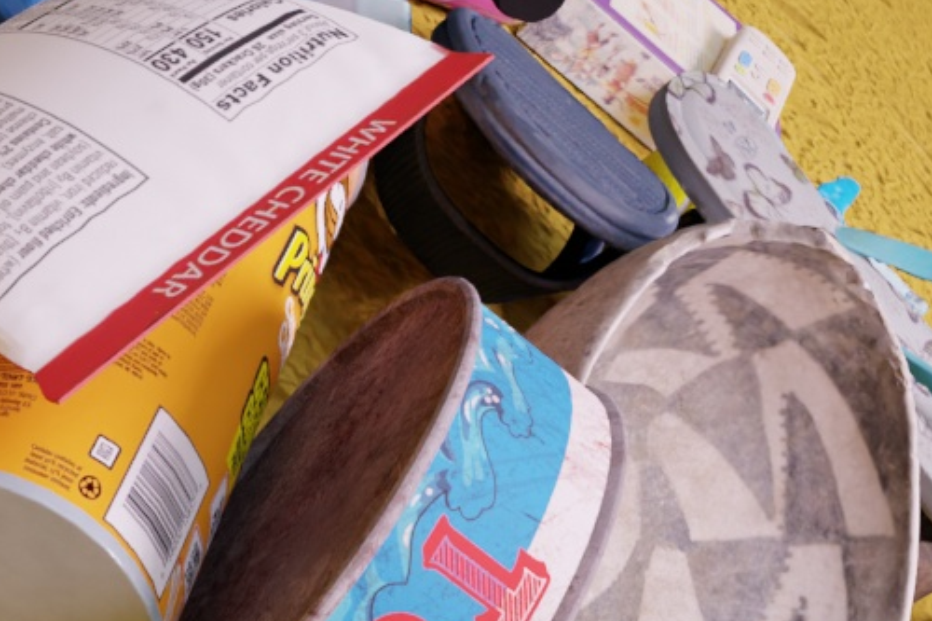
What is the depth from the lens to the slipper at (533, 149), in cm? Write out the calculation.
Edges: (447, 13), (672, 232)
Actual size across the view ≈ 11.6 cm
Size in pixels = sqrt((672 - 447)^2 + (232 - 13)^2) = 314 px
Focal length ≈ 1710 px
Depth = focal length * actual size / size in pixels = 1710 * 11.6 / 314 = 63.2 cm
